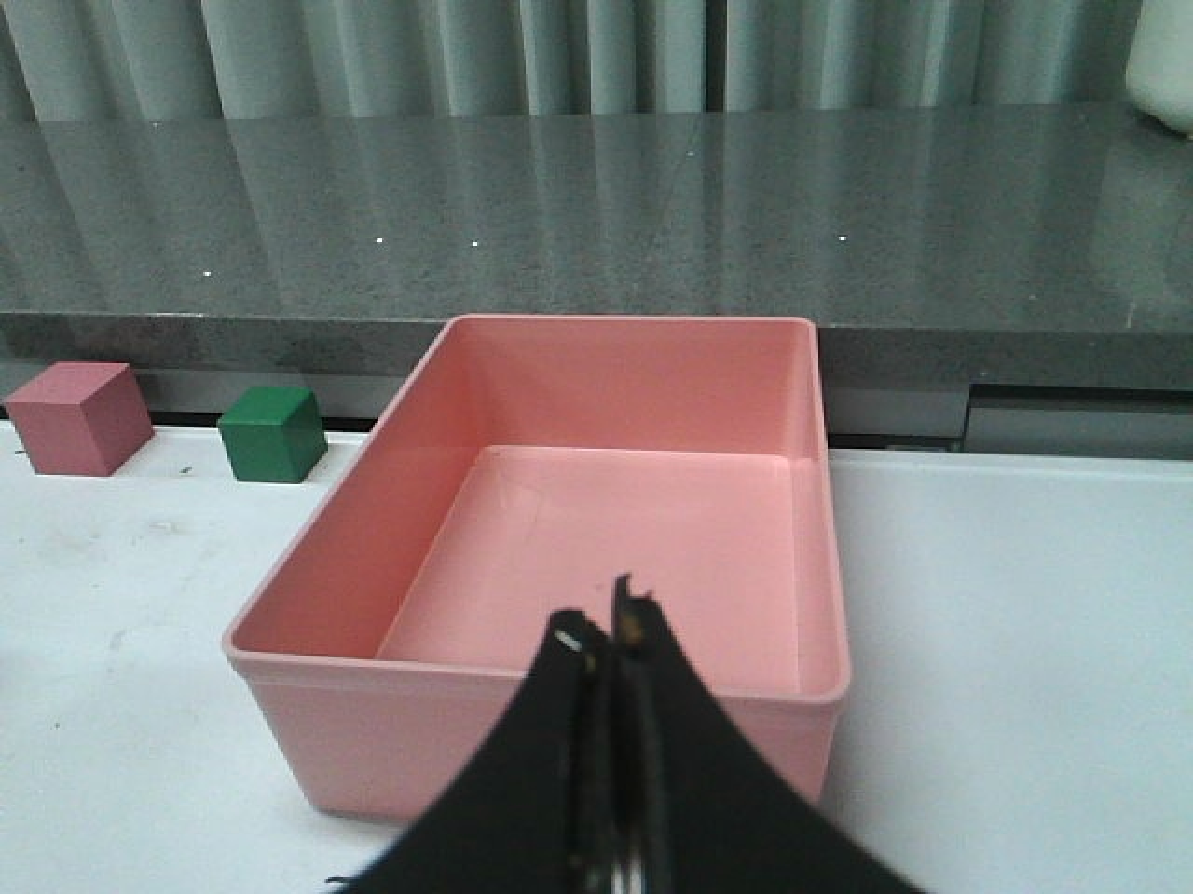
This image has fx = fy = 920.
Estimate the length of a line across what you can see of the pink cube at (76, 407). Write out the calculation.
Actual span ~ 9.5 cm
Edge pixels: (56, 363), (108, 474)
Span in the image = sqrt((108 - 56)**2 + (474 - 363)**2) = 123 px
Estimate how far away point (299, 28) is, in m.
1.24
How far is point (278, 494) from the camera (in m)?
0.63
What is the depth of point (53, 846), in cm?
40.3
